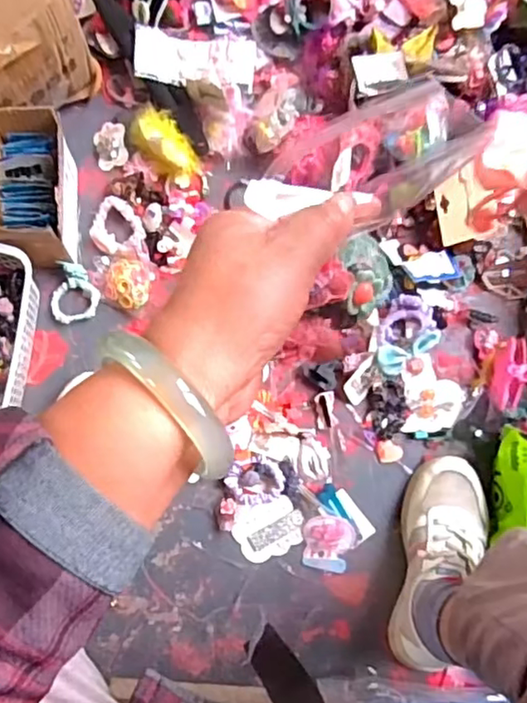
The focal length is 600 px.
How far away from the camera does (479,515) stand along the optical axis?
70.7cm

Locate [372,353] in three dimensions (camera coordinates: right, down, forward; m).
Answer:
(0.126, 0.008, 0.756)

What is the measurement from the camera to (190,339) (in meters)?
0.226

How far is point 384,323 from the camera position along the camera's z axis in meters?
0.767

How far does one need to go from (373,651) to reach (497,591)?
235mm

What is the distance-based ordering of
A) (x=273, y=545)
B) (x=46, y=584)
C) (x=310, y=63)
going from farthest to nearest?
(x=310, y=63), (x=273, y=545), (x=46, y=584)

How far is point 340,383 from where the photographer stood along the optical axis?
2.478 feet

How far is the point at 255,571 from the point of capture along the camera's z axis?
0.715 metres

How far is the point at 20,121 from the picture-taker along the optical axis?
0.688 metres

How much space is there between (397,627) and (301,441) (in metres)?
0.241

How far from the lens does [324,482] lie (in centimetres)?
74.9

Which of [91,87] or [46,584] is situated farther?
[91,87]

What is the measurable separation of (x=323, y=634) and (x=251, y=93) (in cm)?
68.1

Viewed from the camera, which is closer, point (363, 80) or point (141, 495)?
point (141, 495)

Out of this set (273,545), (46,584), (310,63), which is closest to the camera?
(46,584)

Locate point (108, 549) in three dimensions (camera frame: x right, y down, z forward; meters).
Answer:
(-0.058, 0.075, 0.215)

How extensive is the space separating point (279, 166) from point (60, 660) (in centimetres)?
65.2

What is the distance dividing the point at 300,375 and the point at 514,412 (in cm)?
24.8

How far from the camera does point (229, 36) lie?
0.809 m

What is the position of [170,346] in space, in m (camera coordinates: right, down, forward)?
(-0.036, -0.001, 0.229)

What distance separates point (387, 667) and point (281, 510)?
0.741ft

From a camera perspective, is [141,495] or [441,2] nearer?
[141,495]

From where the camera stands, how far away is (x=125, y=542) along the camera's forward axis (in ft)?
0.723
